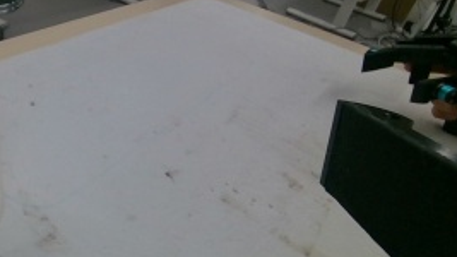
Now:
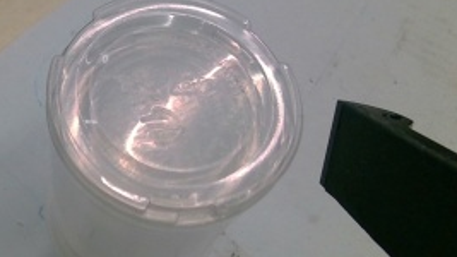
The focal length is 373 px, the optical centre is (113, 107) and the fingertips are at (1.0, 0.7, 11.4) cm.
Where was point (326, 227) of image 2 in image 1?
[141, 224]
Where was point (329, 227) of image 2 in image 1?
[144, 225]
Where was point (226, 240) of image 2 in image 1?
[47, 224]
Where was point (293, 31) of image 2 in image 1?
[148, 103]
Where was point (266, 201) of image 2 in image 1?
[92, 201]
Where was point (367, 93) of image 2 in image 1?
[199, 144]
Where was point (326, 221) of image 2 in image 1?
[142, 221]
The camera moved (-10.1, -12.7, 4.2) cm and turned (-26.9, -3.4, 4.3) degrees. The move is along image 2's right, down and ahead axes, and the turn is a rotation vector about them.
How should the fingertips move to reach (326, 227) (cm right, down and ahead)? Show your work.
Same point in image 1: (141, 224)
Lens distortion: small
With the camera's turn undone = (141, 224) rotated by (26.9, 3.4, -4.3) degrees = (164, 42)
Disparity in y = 42 − 227 = -185 px
Pixels from centre = 42 − 107 = -65 px
Depth = (focal length × move down − pixels from centre × move ahead) ÷ disparity = (373 × (-12.7) − (-65) × 4.2) ÷ (-185) = (-4737.1 − (-273)) ÷ (-185) = -4464.1 ÷ (-185) = 24.1 cm
Right of the camera = (x − centre x) × depth ÷ focal length = (326 − 113) × 24.1 ÷ 373 = 13.8 cm
Down from the camera = (y − centre y) × depth ÷ focal length = (227 − 107) × 24.1 ÷ 373 = 7.8 cm
Offset = (right, down, depth) − fingertips = (13.8, 7.8, 24.1) − (1.0, 0.7, 11.4) = (12.8, 7.1, 12.7) cm
If I closed now, would that point be between the fingertips? no
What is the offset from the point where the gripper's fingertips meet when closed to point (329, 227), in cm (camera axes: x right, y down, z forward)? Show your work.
Same point in image 1: (144, 225)
Lens distortion: small
With the camera's turn undone = (144, 225) rotated by (26.9, 3.4, -4.3) degrees = (167, 42)
Disparity in y = 42 − 227 = -185 px
Pixels from centre = 42 − 107 = -65 px
Depth = (focal length × move down − pixels from centre × move ahead) ÷ disparity = (373 × (-12.7) − (-65) × 4.2) ÷ (-185) = (-4737.1 − (-273)) ÷ (-185) = -4464.1 ÷ (-185) = 24.1 cm
Right of the camera ≈ 14.1 cm
Down from the camera ≈ 7.8 cm
Offset = (right, down, depth) − fingertips = (14.1, 7.8, 24.1) − (1.0, 0.7, 11.4) = (13.1, 7.1, 12.7) cm
If I closed now, would that point be between the fingertips? no
